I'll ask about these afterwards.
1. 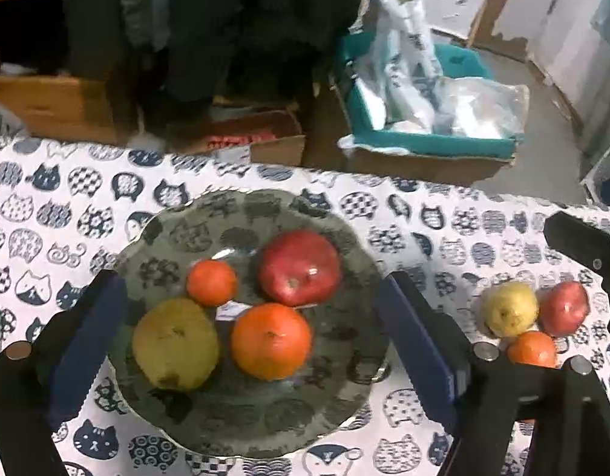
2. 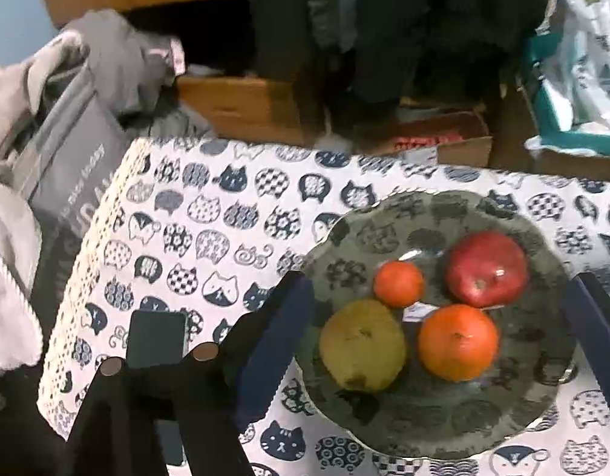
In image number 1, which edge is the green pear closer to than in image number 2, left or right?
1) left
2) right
1) left
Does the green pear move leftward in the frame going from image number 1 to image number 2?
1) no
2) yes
1) no
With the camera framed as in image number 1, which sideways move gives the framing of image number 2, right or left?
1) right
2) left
2) left
